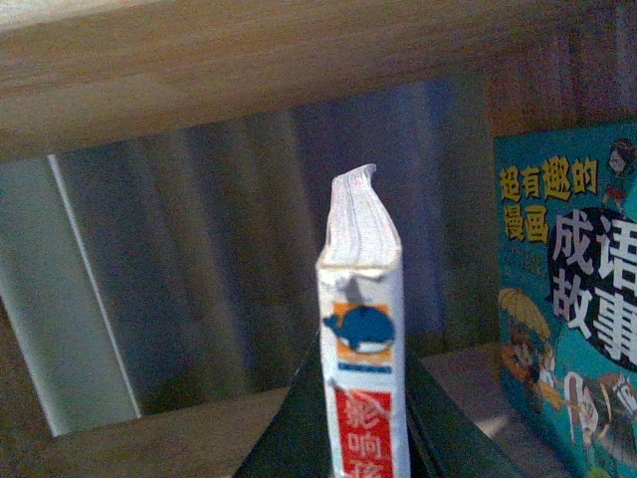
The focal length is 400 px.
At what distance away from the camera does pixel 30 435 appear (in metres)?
0.451

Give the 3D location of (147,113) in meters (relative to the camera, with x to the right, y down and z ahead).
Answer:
(-0.115, -0.088, 0.265)

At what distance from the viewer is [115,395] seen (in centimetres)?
56.8

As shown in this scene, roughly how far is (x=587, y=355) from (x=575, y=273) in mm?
53

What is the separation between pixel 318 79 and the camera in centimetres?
26.6

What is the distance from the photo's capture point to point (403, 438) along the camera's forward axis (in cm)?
6.1

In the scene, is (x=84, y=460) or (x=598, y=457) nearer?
(x=598, y=457)

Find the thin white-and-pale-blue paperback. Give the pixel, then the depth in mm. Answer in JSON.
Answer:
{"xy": [363, 330], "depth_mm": 58}

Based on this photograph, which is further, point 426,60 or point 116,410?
point 116,410

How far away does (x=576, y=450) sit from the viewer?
0.281 m

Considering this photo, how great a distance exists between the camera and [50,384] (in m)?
0.540

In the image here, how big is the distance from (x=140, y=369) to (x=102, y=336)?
7.2cm

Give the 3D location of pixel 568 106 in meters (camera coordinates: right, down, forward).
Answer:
(0.184, -0.102, 0.289)

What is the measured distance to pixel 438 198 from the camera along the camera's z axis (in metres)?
0.531

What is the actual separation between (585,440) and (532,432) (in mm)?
78

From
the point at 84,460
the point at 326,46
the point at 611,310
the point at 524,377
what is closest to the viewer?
the point at 326,46

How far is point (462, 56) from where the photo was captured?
0.293m

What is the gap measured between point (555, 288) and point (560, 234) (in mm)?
40
